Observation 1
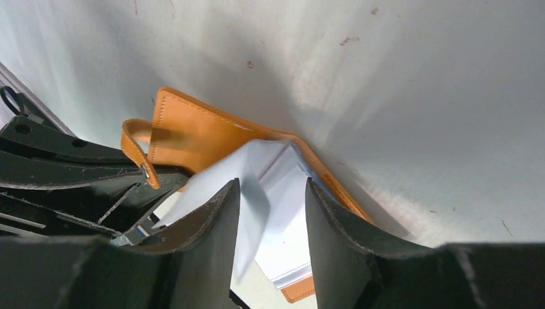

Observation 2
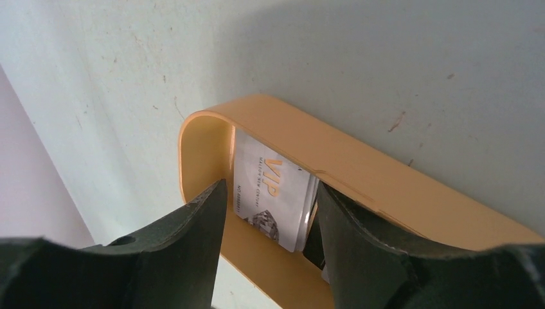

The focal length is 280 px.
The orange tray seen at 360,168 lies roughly 52 millimetres from the fingertips.
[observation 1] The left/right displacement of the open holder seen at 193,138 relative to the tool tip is 46 millimetres to the left.
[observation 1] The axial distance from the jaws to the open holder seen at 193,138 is 28 millimetres.
